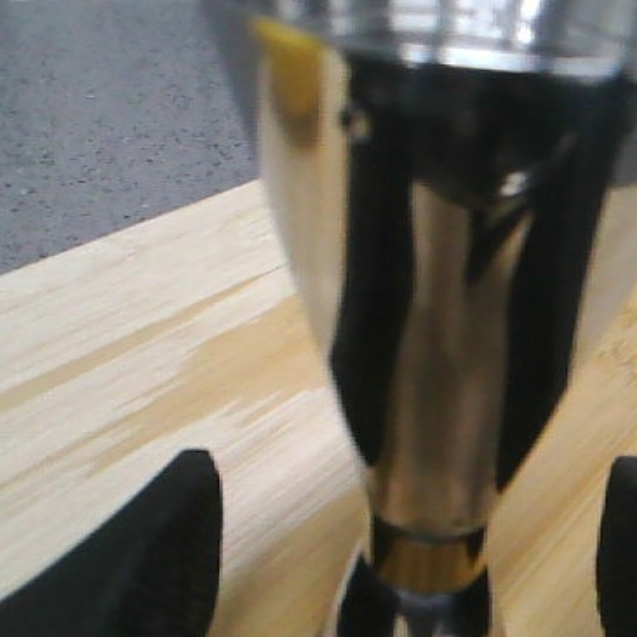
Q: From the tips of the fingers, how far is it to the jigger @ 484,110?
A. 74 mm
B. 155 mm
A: A.
